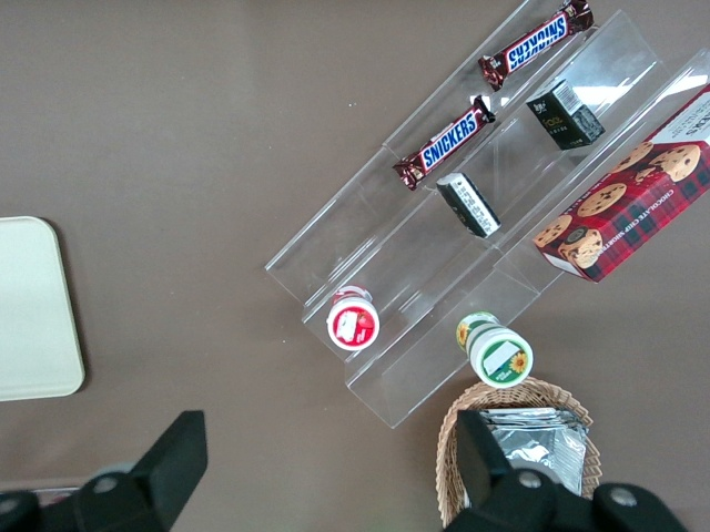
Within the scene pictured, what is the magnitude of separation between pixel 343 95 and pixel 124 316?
42.1 cm

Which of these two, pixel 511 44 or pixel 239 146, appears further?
pixel 239 146

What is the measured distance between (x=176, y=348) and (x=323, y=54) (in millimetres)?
443

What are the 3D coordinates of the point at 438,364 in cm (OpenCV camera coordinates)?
(9.4, 12.4, 53.9)

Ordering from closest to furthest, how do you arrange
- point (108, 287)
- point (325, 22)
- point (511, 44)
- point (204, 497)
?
point (511, 44) < point (325, 22) < point (108, 287) < point (204, 497)

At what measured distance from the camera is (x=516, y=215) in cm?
58.5

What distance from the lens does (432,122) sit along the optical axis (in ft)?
1.894

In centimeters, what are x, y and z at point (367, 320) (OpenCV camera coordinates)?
(0.6, 5.5, 41.4)

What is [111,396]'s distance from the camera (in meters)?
0.628

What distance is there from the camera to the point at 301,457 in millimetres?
648

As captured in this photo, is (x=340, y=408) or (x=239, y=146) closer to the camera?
(x=239, y=146)

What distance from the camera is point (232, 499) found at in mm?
655

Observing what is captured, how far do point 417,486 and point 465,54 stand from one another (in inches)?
24.07

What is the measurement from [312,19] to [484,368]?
0.464 metres

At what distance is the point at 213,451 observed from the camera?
0.641 m

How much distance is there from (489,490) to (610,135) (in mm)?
540

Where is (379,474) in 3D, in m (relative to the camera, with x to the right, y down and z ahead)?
(0.027, 0.316, 0.656)

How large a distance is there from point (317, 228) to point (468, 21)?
32.8cm

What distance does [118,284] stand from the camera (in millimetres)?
601

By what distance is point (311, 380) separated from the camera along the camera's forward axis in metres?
0.631

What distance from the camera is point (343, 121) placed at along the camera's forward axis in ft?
1.892

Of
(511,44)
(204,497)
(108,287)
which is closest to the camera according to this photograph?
(511,44)

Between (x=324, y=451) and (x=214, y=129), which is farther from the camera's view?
(x=324, y=451)
